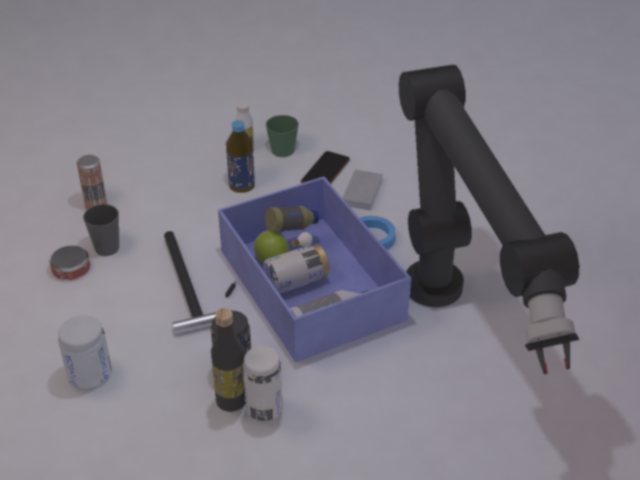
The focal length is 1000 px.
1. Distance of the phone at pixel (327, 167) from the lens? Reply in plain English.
Its depth is about 2.48 meters.
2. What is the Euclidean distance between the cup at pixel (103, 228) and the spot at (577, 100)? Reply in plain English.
About 1.34 meters, straight-line.
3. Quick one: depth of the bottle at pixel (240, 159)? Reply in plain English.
2.35 meters.
